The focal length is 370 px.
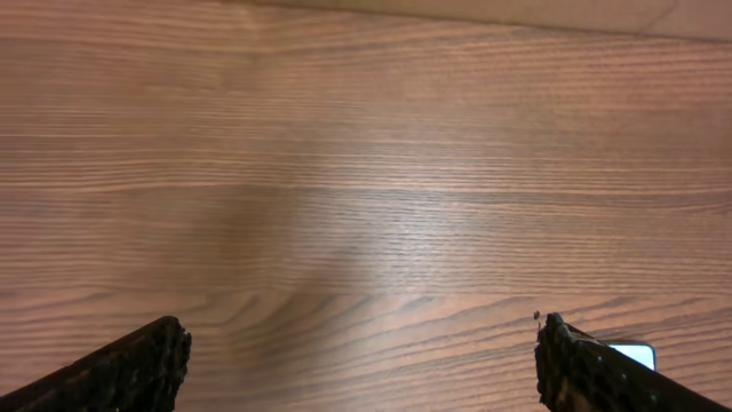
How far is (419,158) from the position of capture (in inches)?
13.12

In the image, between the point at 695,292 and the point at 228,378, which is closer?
the point at 228,378

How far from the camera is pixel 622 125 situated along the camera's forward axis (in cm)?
35.6

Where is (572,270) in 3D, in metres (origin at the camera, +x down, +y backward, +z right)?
(0.058, -0.335, 0.186)

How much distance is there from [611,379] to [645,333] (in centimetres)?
34.3

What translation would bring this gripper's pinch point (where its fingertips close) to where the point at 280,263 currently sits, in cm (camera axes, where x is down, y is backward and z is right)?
(1.4, -21.7, -7.1)

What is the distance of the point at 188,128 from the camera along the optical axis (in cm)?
31.7

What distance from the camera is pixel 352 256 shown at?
1.044ft

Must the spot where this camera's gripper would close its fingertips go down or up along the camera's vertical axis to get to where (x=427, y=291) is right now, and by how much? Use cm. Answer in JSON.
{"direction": "down", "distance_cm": 3.9}

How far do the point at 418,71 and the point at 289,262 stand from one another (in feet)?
0.68

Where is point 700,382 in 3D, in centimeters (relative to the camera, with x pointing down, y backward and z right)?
(16.0, -33.5, 30.3)

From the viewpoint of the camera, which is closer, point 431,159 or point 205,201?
point 205,201

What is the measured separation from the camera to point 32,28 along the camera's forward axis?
31.4 cm

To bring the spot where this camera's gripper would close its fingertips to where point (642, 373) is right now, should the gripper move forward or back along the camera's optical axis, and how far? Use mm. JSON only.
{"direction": "back", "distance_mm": 25}

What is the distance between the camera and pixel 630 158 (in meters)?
0.35

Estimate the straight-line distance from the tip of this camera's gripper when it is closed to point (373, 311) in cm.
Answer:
22.6

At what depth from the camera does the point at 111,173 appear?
307 mm

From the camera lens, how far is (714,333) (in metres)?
0.34

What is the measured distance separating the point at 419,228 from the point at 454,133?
0.09 m

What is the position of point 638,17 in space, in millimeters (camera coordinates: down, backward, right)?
(-177, -344, 254)

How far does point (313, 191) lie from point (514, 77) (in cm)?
21.7

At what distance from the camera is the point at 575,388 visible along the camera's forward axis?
85mm

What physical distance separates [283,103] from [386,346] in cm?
22.7

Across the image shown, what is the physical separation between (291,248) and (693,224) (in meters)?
0.38
